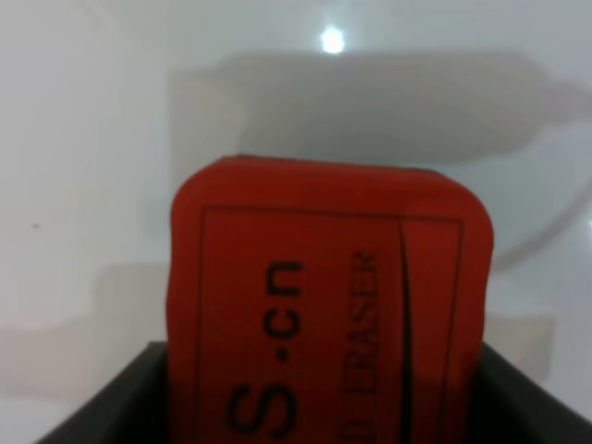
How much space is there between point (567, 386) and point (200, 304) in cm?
15.7

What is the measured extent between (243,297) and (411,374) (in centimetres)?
3.2

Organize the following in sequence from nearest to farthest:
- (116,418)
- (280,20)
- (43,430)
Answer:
(116,418)
(280,20)
(43,430)

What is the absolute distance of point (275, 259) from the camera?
0.312ft

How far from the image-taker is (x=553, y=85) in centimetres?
16.8

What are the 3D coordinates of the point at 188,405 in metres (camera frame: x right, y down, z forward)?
(-0.019, 0.031, 0.098)

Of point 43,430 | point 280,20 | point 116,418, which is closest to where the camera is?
point 116,418

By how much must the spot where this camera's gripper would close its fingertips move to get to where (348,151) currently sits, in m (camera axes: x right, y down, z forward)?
(0.013, -0.052, 0.052)

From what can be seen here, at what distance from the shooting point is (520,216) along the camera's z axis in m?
0.18

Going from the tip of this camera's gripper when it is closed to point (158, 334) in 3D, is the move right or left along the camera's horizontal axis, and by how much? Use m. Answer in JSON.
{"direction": "left", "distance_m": 0.048}

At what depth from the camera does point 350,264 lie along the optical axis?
95 millimetres

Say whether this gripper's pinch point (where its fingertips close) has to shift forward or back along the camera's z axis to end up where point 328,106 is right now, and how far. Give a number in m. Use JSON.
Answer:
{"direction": "forward", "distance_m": 0.047}

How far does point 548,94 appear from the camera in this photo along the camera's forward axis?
6.65 inches

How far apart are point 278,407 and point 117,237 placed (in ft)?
0.32

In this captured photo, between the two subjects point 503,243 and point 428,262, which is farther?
point 503,243

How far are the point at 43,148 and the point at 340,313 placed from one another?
4.54 inches

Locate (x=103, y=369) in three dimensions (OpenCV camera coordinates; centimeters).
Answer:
(-6.5, 4.9, 18.9)

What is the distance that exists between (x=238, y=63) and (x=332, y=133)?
3.4 centimetres

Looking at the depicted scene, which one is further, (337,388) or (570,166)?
(570,166)

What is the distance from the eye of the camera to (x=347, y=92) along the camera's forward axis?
167 mm

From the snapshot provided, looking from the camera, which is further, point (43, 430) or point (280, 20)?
point (43, 430)

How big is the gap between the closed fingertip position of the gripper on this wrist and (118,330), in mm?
89

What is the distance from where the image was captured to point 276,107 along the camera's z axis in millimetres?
167

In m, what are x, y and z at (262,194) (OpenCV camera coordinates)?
(-0.006, -0.005, 0.094)

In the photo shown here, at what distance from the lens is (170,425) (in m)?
0.10

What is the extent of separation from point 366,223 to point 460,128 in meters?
0.09

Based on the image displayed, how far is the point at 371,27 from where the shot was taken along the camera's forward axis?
0.534ft
